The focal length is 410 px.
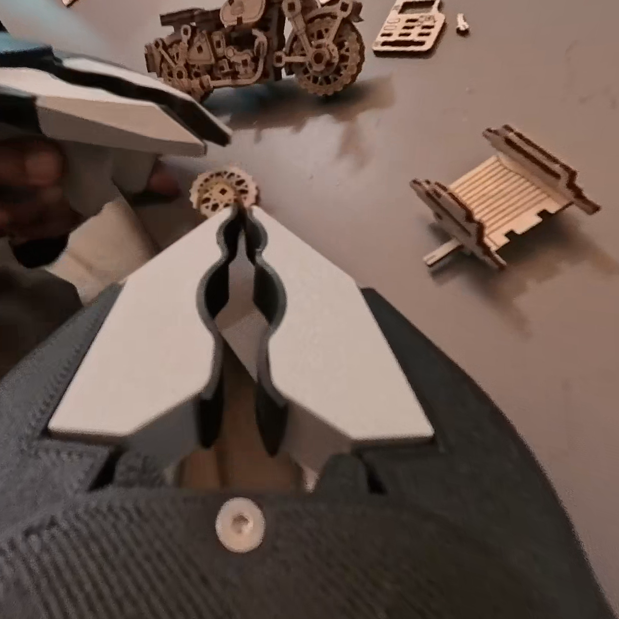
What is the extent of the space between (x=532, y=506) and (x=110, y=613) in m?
0.055

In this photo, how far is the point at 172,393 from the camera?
70mm

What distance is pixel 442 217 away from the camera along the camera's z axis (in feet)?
0.482

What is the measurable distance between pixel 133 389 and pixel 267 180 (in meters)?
0.143

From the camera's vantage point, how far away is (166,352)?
0.251 ft

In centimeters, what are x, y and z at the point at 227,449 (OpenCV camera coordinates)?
(-3.3, 5.1, 16.0)

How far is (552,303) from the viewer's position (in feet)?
0.465

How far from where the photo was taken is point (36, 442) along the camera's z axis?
0.061 metres

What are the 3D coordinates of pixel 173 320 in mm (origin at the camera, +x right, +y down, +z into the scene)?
(-29, 2, 83)

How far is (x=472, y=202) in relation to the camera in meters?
0.145

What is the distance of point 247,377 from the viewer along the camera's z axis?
0.167 meters

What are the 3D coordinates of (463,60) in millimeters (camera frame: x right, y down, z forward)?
(67, -110, 176)

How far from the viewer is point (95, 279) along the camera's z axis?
212 millimetres

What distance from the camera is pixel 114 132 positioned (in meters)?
0.137
